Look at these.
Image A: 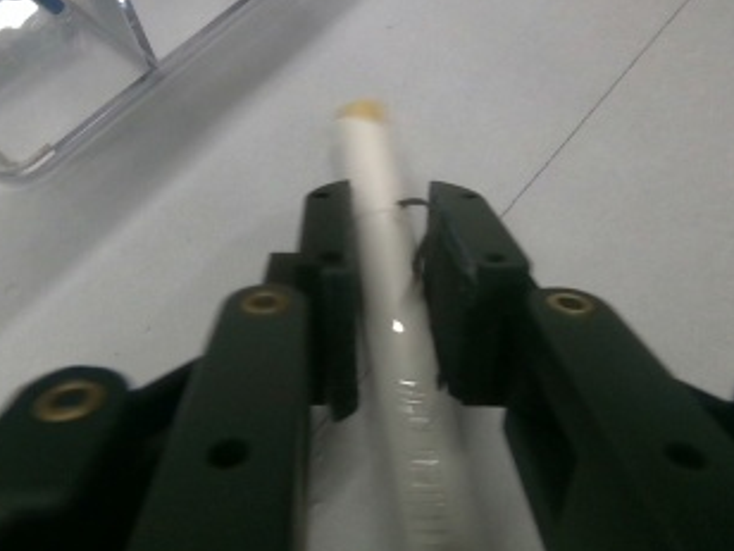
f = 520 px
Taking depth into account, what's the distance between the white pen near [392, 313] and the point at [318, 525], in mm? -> ~39 mm
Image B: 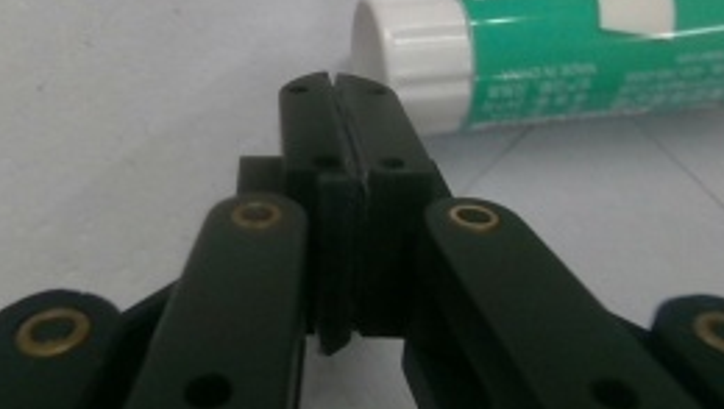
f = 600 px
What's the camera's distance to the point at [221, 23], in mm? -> ~111 mm
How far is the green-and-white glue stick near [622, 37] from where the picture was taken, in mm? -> ~98 mm
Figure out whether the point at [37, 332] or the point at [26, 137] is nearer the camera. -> the point at [37, 332]
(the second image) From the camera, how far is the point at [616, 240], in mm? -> ~117 mm
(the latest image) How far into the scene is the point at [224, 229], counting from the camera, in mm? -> ~71 mm
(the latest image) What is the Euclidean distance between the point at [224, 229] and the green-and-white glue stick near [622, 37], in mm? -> ~69 mm
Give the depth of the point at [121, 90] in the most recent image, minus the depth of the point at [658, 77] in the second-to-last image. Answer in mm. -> -23 mm
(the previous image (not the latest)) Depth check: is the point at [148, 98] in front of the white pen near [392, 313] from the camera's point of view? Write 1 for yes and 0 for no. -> 0
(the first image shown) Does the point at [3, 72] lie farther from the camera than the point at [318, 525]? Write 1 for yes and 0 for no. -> 1
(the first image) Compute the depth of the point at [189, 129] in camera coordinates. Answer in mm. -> ~116 mm
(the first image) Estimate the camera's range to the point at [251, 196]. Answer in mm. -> ~111 mm
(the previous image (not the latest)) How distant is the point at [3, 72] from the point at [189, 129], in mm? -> ~48 mm
